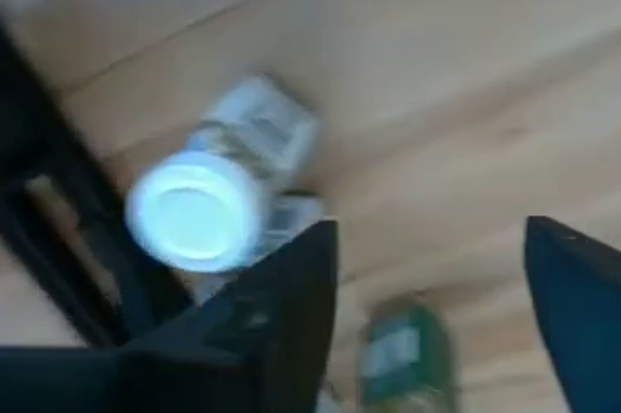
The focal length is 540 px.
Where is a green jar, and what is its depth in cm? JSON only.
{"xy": [402, 360], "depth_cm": 28.5}
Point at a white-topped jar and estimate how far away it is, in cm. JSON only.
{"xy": [193, 209], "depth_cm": 19.6}
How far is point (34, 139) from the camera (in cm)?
26.4
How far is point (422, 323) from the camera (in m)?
0.308
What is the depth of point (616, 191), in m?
0.291
